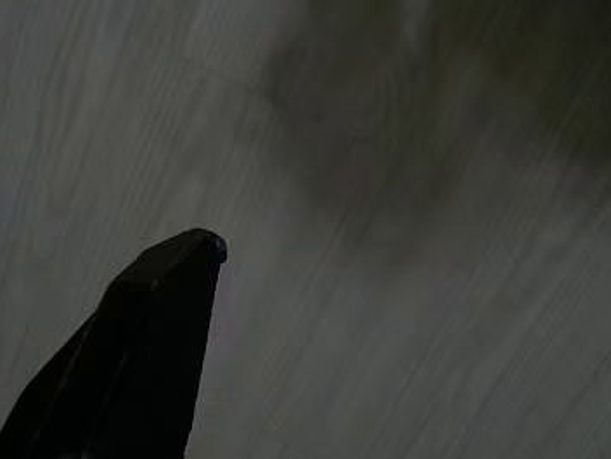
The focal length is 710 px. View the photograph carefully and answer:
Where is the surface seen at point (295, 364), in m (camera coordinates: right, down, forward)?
(-0.007, 0.100, 0.538)

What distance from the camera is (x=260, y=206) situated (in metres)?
0.487

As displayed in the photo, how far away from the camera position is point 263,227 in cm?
49.3

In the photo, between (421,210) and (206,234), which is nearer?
(206,234)

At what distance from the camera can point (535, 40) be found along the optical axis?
16.02 inches

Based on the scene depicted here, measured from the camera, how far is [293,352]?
53.4 centimetres

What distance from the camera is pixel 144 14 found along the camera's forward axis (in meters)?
0.444

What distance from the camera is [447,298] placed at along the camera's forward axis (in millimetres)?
495

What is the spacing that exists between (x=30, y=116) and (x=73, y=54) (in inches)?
2.18

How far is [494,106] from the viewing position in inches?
16.93

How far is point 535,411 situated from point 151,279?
48.4 cm

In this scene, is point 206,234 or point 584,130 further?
point 584,130

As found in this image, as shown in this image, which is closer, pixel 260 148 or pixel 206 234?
pixel 206 234

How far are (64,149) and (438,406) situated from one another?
32.3 centimetres

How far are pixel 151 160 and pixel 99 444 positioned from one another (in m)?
0.426

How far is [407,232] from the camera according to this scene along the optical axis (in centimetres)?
48.0

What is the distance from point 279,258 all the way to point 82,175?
0.476 ft

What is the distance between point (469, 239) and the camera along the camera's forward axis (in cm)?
47.3

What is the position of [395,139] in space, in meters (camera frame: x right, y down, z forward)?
(0.059, -0.059, 0.453)

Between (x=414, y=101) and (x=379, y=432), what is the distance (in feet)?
0.852

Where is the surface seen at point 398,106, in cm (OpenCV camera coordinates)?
(5.9, -7.8, 44.2)
